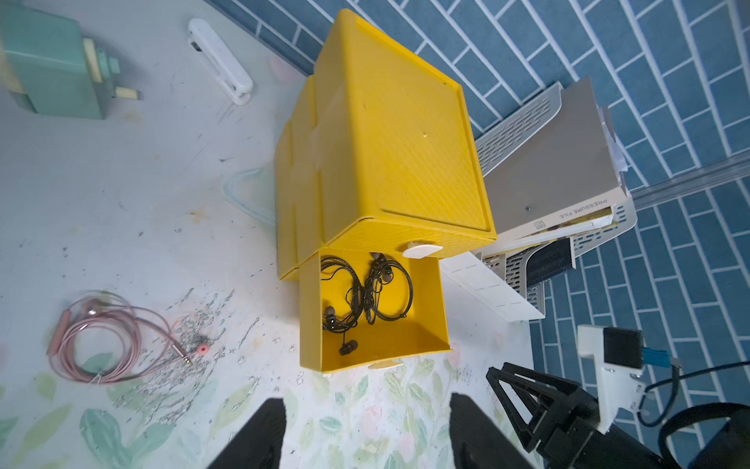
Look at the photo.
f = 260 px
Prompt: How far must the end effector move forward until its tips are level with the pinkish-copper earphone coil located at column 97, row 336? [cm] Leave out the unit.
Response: 13.3

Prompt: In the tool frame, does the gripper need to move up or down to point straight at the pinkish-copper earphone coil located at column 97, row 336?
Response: down

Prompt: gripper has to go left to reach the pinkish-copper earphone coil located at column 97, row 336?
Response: Yes

